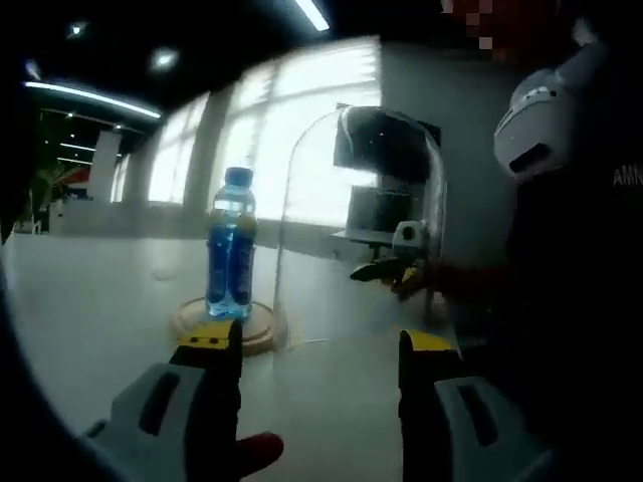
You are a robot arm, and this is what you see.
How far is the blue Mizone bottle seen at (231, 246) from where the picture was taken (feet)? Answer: 0.8 feet
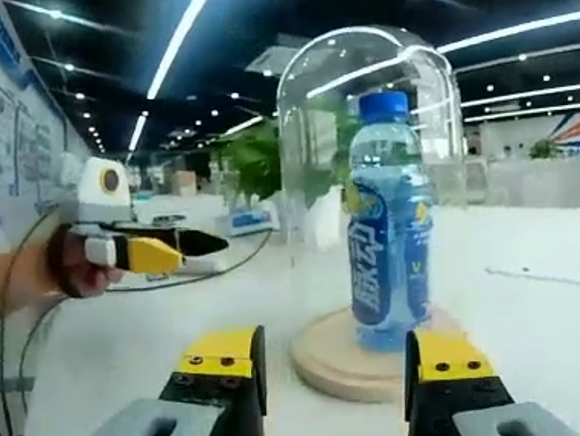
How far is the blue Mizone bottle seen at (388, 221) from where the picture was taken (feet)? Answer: 0.7 feet
